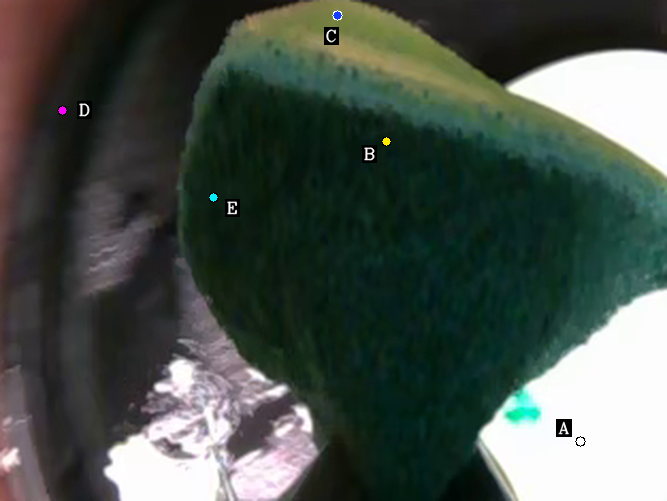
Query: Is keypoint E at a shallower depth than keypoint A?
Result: Yes.
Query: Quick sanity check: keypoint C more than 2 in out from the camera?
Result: Yes.
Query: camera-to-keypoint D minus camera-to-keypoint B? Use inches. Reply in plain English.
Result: Something like 4.5 in.
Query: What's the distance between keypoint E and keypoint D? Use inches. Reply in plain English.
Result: Somewhere around 4.8 in.
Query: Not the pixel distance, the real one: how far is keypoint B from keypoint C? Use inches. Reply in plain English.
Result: About 0.9 in apart.
